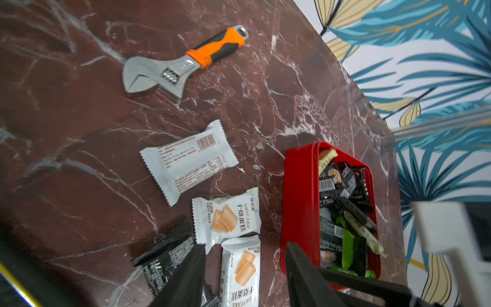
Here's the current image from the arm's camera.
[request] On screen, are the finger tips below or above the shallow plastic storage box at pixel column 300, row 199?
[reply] below
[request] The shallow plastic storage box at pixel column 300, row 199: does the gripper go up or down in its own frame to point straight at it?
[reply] down
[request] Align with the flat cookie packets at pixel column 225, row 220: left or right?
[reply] left
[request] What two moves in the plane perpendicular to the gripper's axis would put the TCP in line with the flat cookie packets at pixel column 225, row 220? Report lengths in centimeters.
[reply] 2.1 left, 6.1 down
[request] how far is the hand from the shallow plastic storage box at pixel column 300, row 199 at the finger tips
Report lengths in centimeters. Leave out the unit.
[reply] 16.5
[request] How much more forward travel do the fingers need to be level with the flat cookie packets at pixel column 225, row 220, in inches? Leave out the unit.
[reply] 3.0
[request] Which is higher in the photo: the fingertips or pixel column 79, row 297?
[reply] the fingertips
